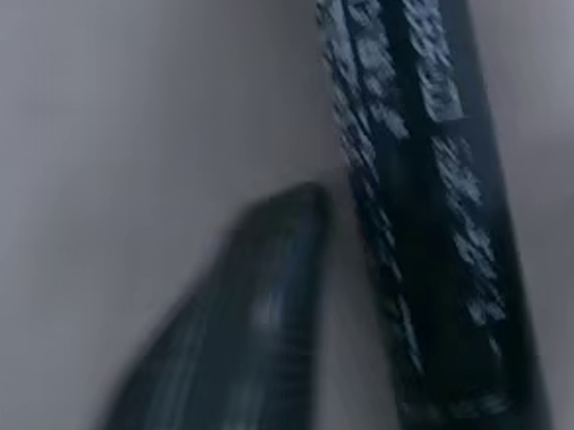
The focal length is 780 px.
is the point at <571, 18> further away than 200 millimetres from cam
no

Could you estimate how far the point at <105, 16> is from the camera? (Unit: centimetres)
10.5

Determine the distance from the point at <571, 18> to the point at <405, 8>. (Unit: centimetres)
3.0

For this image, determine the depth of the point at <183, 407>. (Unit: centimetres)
6.6

